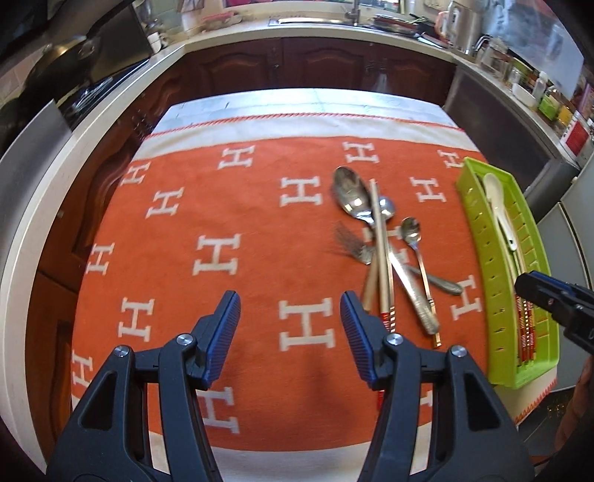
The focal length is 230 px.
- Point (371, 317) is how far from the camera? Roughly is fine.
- 9 cm
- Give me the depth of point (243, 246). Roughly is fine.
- 23 cm
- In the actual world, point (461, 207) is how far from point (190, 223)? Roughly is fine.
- 36 cm
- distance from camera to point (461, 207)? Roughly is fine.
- 25 cm
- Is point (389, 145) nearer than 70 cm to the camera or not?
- yes
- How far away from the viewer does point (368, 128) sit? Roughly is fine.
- 34 cm
